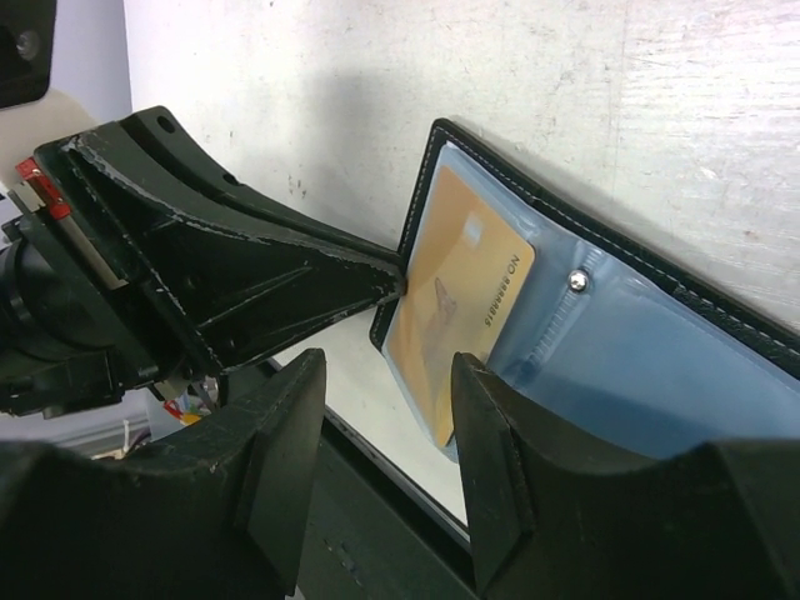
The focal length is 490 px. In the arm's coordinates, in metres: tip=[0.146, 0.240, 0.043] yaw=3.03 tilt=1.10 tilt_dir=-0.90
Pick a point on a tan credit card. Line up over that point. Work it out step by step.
Tan credit card: pixel (470, 265)
Spot straight below the gripper: (461, 344)
Gap right in the image: about 0.002 m
Gap up in the image: about 0.026 m
Image right, in the arm's axes = (cos(yaw), sin(yaw)) = (cos(3.03), sin(3.03)) = (-0.994, 0.111)
Image up, in the arm's axes = (-sin(yaw), cos(yaw)) = (-0.111, -0.994)
Move = gap right * image right + gap up * image up = 0.002 * (-0.994, 0.111) + 0.026 * (-0.111, -0.994) = (-0.005, -0.026) m
Target = tip + move = (0.146, 0.240) + (-0.005, -0.026) = (0.141, 0.214) m
Distance to move = sqrt((-0.005)^2 + (-0.026)^2) = 0.026 m
Lined up before the move (within 0.02 m)? 0.026 >= 0.02, so no
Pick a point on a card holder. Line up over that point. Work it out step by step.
Card holder: pixel (659, 365)
Spot straight below the gripper: (461, 344)
Gap right in the image: about 0.064 m
Gap up in the image: about 0.009 m (measured parallel to the ground, though from here the point appears below the landing spot)
Image right, in the arm's axes = (cos(yaw), sin(yaw)) = (cos(3.03), sin(3.03)) = (-0.994, 0.111)
Image up, in the arm's axes = (-sin(yaw), cos(yaw)) = (-0.111, -0.994)
Move = gap right * image right + gap up * image up = 0.064 * (-0.994, 0.111) + 0.009 * (-0.111, -0.994) = (-0.065, -0.002) m
Target = tip + move = (0.146, 0.240) + (-0.065, -0.002) = (0.081, 0.238) m
Distance to move = sqrt((-0.065)^2 + (-0.002)^2) = 0.065 m
Lined up before the move (within 0.02 m)? 0.065 >= 0.02, so no
